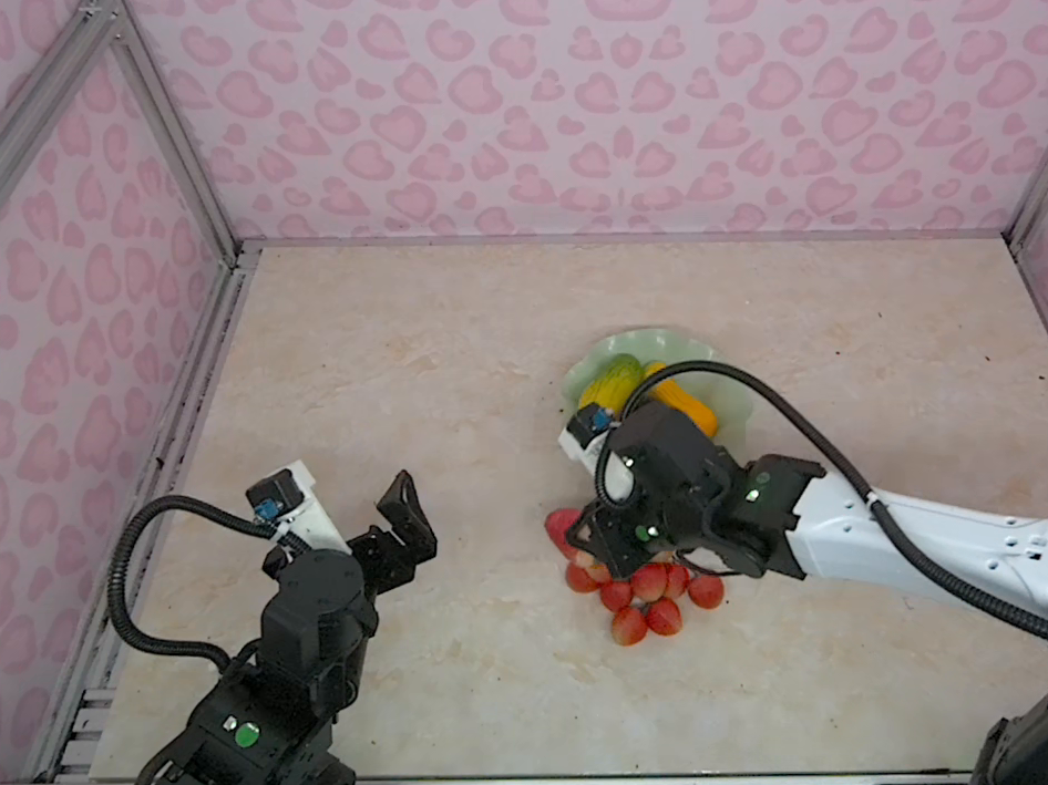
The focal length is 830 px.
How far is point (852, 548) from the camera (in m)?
0.554
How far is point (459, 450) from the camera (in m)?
1.017
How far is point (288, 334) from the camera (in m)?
1.138
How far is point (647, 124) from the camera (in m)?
1.118
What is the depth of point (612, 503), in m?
0.719
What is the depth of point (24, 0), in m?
0.837
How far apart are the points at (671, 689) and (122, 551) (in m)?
0.545
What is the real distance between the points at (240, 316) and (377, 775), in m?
0.640
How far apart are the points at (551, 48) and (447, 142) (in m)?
0.204
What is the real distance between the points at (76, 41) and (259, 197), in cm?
35.4
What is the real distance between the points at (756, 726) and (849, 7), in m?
0.808
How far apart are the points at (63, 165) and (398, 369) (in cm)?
44.4
